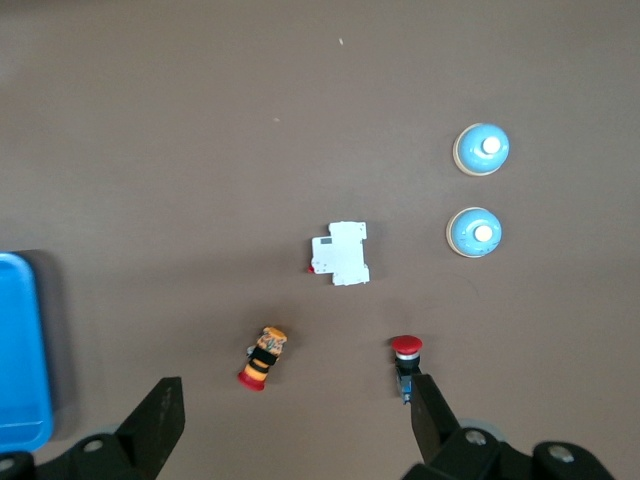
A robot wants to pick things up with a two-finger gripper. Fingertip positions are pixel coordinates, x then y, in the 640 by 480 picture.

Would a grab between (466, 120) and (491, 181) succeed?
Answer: Yes

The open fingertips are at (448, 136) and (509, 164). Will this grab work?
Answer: Yes

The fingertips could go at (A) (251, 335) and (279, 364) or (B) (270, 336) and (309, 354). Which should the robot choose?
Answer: A

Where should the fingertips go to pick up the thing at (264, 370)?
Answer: [[241, 343], [283, 364]]

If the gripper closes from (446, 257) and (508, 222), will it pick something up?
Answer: Yes

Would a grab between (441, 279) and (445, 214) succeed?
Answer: No

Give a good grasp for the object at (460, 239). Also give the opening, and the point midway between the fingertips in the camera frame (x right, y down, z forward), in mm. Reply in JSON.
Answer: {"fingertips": [[467, 263], [477, 199]], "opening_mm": 82, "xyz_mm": [190, -12, 489]}

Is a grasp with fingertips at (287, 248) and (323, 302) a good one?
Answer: No

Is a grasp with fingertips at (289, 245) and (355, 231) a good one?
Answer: No

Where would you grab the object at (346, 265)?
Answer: [[302, 259], [369, 246]]

